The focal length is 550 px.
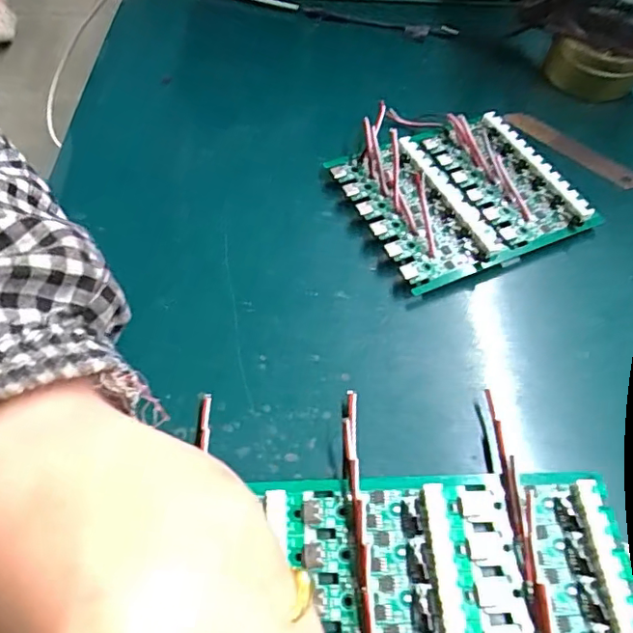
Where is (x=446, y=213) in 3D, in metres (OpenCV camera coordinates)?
(0.071, -0.056, 0.299)

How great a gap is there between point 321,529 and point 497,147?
0.242m

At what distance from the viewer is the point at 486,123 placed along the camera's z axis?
13.23 inches

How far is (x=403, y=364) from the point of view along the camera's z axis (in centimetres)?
26.2

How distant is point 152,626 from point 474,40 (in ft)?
1.348

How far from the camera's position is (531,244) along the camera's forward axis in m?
0.293

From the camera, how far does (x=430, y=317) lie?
11.04 inches

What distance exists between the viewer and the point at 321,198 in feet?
1.051

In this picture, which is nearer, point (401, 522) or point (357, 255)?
point (401, 522)

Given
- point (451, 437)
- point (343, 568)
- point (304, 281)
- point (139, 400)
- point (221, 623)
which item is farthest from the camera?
point (304, 281)

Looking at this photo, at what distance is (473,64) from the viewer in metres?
0.401

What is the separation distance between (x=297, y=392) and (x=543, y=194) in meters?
0.181

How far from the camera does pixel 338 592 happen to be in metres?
0.204

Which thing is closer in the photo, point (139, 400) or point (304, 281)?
point (139, 400)

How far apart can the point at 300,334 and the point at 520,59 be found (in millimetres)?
269

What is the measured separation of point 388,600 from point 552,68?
0.349 m

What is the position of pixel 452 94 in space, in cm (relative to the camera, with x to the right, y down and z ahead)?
(10.3, -16.9, 41.6)

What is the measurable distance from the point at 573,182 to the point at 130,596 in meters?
0.299

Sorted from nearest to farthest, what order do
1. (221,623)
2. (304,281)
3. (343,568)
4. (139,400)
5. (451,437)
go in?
(221,623) < (139,400) < (343,568) < (451,437) < (304,281)

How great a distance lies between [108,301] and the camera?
20.7cm

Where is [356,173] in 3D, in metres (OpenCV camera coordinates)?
(0.023, -0.083, 0.318)

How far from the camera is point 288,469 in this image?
0.232 metres

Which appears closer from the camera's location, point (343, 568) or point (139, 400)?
point (139, 400)
